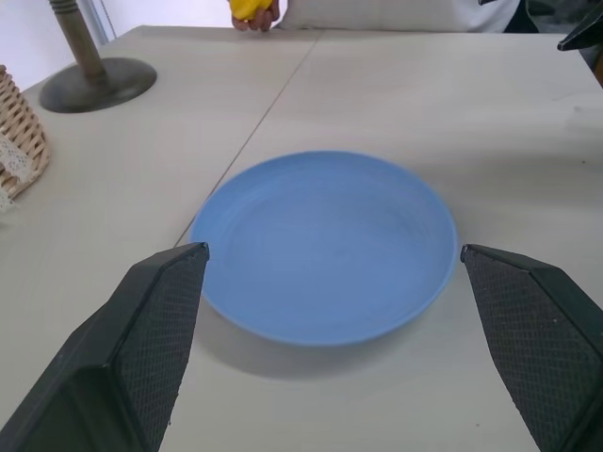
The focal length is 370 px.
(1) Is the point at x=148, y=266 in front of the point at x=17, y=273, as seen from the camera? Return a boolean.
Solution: True
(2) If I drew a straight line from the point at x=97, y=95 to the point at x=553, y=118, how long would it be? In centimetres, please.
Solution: About 57.4cm, straight-line.
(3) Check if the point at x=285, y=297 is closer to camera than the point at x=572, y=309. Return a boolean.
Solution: False
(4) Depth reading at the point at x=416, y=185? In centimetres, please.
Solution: Its depth is about 30.7cm.
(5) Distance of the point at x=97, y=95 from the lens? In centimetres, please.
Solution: Approximately 51.2cm.
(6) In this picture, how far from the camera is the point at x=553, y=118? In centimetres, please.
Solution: 40.7cm.
